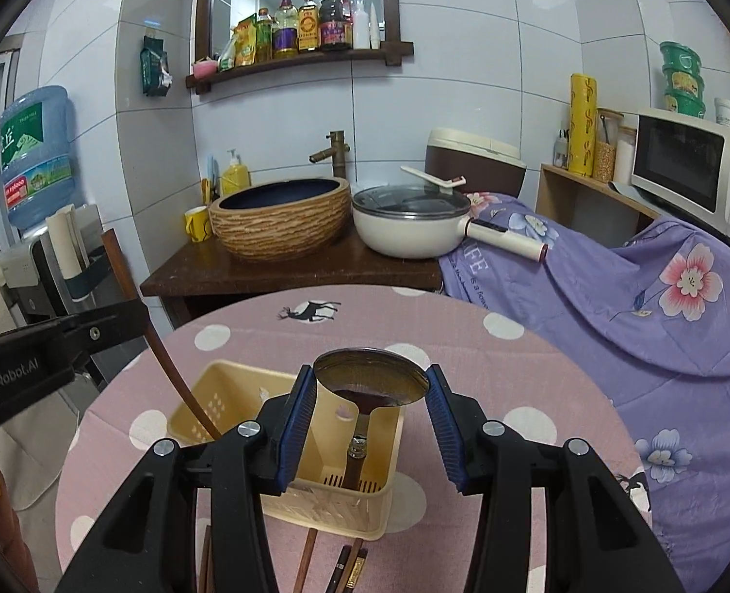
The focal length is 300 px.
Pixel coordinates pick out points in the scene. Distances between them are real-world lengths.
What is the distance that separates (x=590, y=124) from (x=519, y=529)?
43.06 inches

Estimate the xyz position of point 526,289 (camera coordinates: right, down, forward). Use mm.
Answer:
(340, -15, 564)

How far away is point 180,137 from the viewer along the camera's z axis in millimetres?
771

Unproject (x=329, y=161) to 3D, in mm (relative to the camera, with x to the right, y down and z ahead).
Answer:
(-121, -457, 933)

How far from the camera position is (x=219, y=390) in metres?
0.197

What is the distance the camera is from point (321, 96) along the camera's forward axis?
0.811 metres

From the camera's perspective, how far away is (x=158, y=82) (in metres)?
0.524

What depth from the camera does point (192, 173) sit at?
0.886 m

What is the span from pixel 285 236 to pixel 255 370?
0.488m

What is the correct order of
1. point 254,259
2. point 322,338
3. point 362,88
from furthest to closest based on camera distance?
point 362,88, point 254,259, point 322,338

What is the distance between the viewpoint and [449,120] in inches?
33.35

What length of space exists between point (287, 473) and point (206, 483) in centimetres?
2.4

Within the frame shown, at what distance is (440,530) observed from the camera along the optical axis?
0.674 feet

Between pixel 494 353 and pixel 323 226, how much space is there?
46.5 centimetres

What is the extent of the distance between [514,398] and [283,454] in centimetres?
34.3

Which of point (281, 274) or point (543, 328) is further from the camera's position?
point (281, 274)

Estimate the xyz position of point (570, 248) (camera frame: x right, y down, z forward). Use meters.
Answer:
(0.463, -0.108, 0.553)

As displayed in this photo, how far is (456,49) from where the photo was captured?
0.701m

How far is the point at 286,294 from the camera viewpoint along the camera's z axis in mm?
572

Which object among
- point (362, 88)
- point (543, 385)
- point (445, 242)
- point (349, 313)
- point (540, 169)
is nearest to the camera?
point (543, 385)

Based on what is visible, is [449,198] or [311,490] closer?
[311,490]

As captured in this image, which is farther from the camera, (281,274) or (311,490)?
(281,274)

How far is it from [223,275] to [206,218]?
356 millimetres
